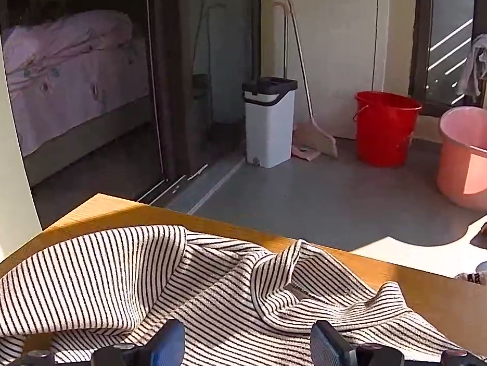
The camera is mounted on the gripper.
When you look at this photo, can you tell me which of the two, the pink basin at (477, 155) or the red bucket at (386, 129), is positioned farther away from the camera that took it?
The red bucket.
Tell me how far into the scene the white bin at (269, 121) sits, measured from the camera.
About 1.69 meters.
What's the end-to-end length of the white bin at (269, 121)?
About 0.44 meters.
